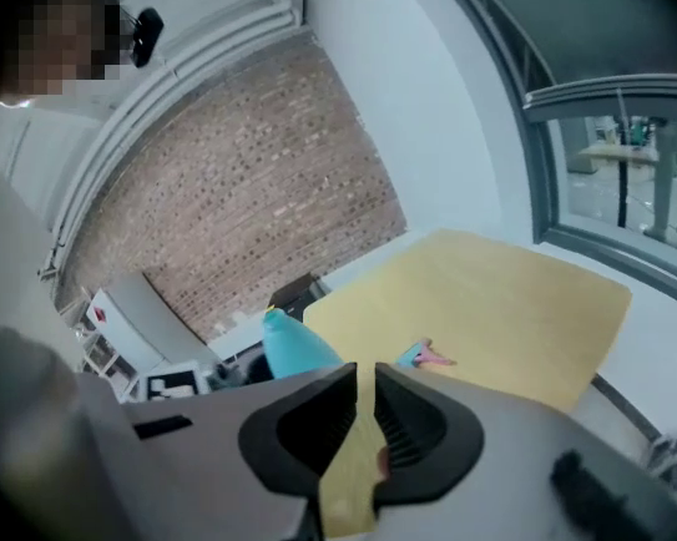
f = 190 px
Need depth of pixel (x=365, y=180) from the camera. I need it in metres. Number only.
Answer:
1.62
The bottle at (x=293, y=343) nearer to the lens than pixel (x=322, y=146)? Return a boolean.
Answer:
true
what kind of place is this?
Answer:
an indoor room with brick and white walls
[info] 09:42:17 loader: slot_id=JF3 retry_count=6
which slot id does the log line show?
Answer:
the slot id is JF3.
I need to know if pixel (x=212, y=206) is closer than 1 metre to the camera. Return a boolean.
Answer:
false
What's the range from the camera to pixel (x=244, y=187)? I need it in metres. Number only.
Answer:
1.54
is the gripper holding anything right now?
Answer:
no, it doesn't look like there's anything held between its fingers.
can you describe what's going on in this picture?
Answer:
a black two-fingered gripper is pointed across a pale surface, with a yellow tabletop beyond it. there's a light blue bottle-like object and a small pink and blue item nearby. behind them are a brick wall, white walls and a dark-framed window.
